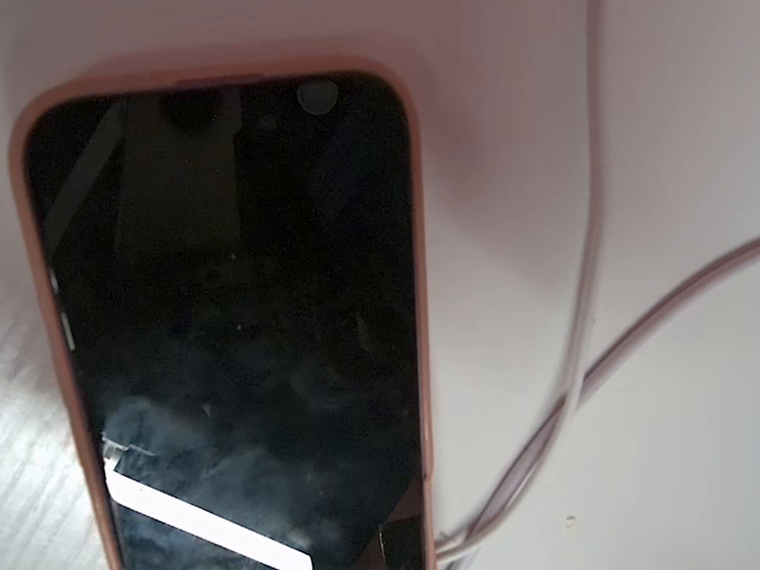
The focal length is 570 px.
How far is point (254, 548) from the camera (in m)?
0.14
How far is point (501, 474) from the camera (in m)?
0.16
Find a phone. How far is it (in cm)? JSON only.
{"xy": [218, 202], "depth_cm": 11.0}
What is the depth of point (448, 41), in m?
0.12
